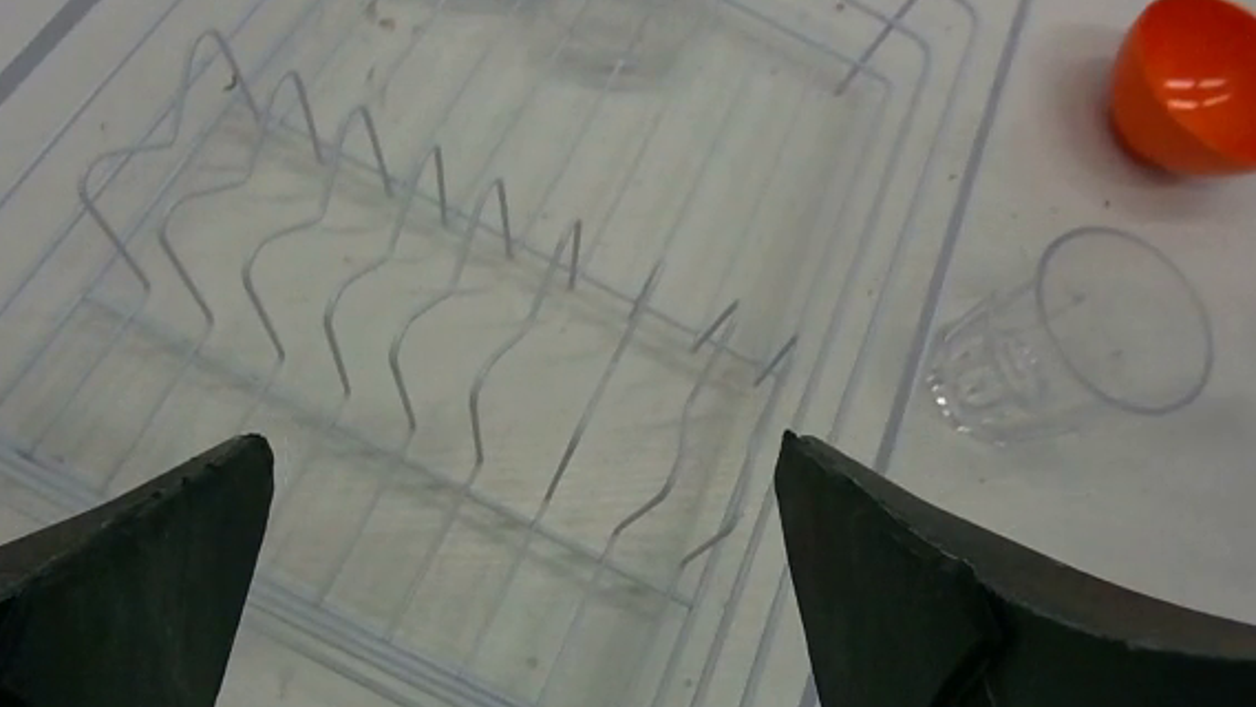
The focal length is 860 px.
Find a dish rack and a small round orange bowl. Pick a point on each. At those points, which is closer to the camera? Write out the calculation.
Dish rack: pixel (522, 305), depth ≈ 39.4 cm
Small round orange bowl: pixel (1184, 69), depth ≈ 49.3 cm
Compare the depths: 39.4 < 49.3
Answer: dish rack
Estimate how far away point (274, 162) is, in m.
0.393
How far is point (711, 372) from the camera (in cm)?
40.1
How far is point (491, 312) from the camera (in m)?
0.389
